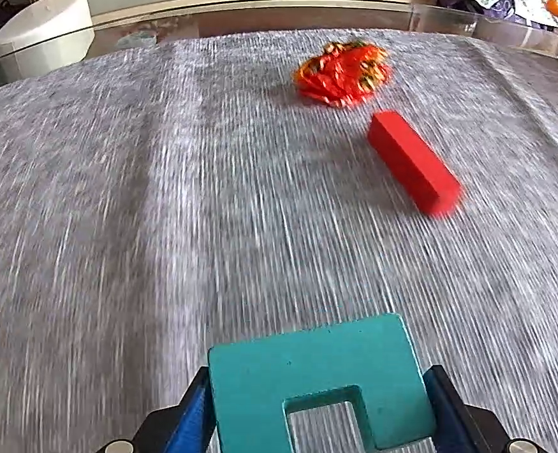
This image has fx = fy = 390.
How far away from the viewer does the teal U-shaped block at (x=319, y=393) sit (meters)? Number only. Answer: 0.097
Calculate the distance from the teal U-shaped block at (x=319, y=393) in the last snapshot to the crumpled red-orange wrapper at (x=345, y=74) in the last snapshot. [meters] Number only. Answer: 0.229
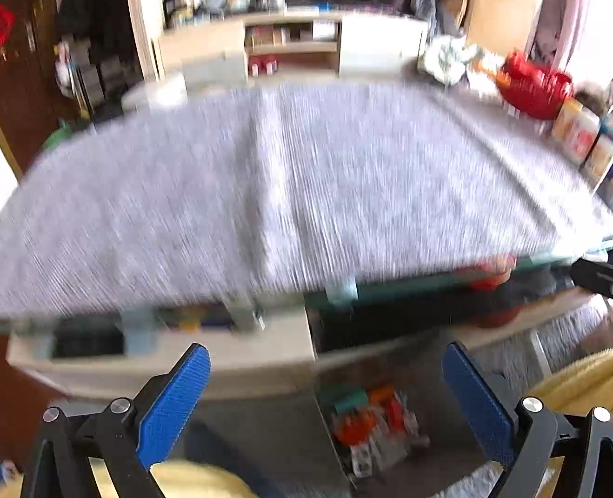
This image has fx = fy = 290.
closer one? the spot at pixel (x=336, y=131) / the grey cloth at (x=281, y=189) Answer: grey cloth at (x=281, y=189)
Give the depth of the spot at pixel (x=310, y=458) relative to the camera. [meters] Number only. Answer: 0.407
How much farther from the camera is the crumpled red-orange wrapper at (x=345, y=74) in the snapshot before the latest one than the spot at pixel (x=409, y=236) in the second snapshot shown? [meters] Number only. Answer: 0.045
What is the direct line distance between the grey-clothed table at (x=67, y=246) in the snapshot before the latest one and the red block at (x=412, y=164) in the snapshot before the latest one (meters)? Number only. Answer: 0.203
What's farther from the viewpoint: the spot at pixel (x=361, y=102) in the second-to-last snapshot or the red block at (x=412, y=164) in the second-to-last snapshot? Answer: spot at pixel (x=361, y=102) in the second-to-last snapshot
